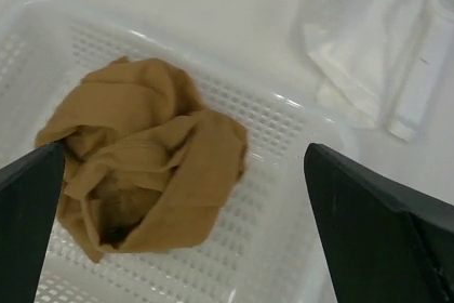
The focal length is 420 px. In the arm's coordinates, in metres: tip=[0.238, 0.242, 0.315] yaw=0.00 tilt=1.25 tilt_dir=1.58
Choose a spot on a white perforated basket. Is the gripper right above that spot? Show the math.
White perforated basket: at (238, 294)
Going straight down, the gripper lands at: (195, 222)
Error right in the picture ≈ 0.039 m
Error up in the picture ≈ -0.062 m
Picture right, in the arm's axes = (cos(yaw), sin(yaw)) = (cos(0.00), sin(0.00)) = (1.000, 0.000)
Picture up, in the arm's axes = (-sin(yaw), cos(yaw)) = (0.000, 1.000)
Move = error right * picture right + error up * picture up = 0.039 * (1.000, 0.000) + (-0.062) * (0.000, 1.000) = (0.039, -0.062) m
Goal = tip + move = (0.238, 0.242) + (0.039, -0.062) = (0.277, 0.180) m
Length of the move = sqrt(0.039^2 + (-0.062)^2) = 0.073 m
Lined up (within 0.02 m)? 0.073 >= 0.02, so no
